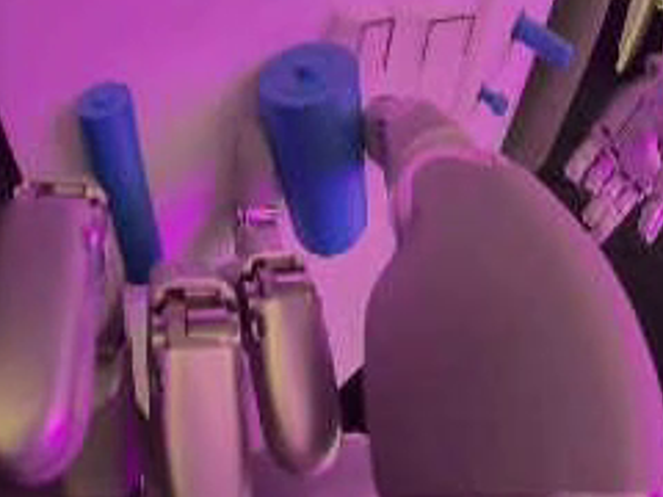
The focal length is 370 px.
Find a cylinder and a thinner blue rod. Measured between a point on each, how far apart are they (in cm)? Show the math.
Cylinder: at (313, 144), depth ≈ 11.2 cm
Thinner blue rod: at (114, 180), depth ≈ 8.1 cm
Difference in the image plane ≈ 4.8 cm
Depth difference = 11.2 − 8.1 = 3.1 cm
Straight-line distance = √(difference in the image plane² + depth difference²) = √(4.8² + 3.1²) = 5.7 cm
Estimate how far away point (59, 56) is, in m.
0.070
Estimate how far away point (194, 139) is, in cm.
11.0
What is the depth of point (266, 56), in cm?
11.5
